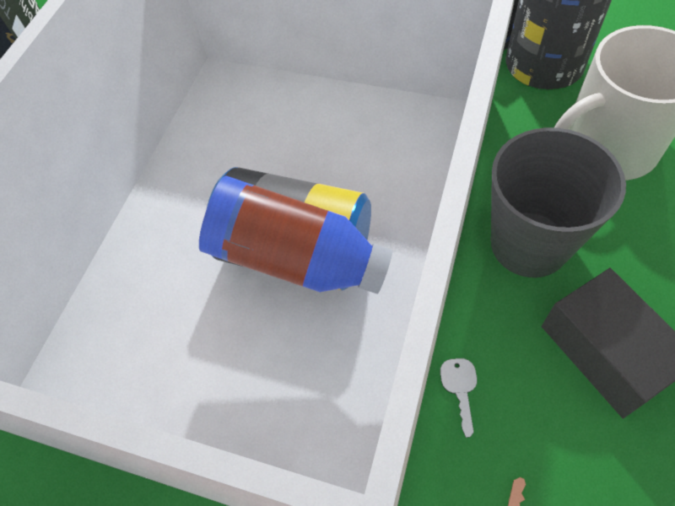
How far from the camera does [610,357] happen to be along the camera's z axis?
1.238ft

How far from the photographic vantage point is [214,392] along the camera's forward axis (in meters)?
0.424

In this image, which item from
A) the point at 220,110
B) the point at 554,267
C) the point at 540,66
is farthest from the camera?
the point at 220,110

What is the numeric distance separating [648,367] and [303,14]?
39.1cm

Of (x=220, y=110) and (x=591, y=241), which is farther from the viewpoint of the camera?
(x=220, y=110)

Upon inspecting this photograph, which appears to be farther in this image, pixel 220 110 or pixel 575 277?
pixel 220 110

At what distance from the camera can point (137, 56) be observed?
19.15 inches

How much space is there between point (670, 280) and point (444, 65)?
256 mm

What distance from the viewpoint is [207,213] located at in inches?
13.79

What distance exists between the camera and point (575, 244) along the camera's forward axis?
396mm

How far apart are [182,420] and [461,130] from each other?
27.5cm

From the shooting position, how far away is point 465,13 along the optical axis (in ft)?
1.537

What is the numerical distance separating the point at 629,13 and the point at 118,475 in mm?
628

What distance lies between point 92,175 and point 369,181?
0.227 metres

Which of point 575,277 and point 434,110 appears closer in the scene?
point 575,277

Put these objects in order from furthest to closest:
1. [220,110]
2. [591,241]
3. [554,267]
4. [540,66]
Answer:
[220,110]
[540,66]
[591,241]
[554,267]

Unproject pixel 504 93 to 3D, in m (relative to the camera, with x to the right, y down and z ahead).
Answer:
(0.157, -0.151, 0.553)

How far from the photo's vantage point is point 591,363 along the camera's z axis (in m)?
0.398

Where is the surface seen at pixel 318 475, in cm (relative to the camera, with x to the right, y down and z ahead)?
(-1.3, 14.8, 39.1)

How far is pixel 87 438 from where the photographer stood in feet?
0.807

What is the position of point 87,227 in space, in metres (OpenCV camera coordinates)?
(-0.201, -0.021, 0.472)

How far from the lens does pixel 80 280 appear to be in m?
0.479

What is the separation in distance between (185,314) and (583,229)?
0.966 feet
